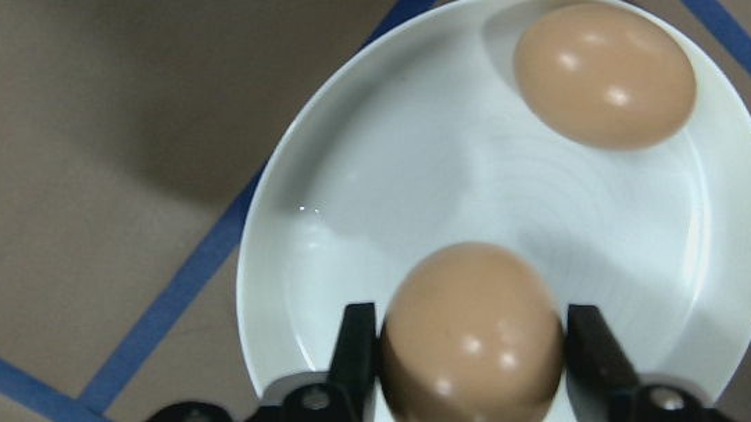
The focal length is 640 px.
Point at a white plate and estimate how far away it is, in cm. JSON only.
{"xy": [376, 189], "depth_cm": 20.6}
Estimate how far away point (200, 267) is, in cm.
20.4
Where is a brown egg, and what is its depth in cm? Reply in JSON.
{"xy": [474, 349], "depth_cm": 12.4}
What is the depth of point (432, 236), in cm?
21.4
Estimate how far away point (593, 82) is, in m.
0.185
